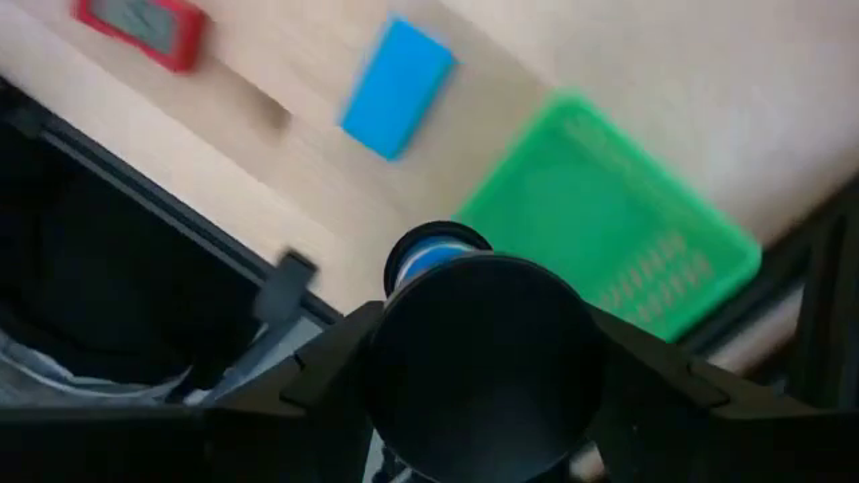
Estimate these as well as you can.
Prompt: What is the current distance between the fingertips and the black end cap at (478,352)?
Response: 1.0 in

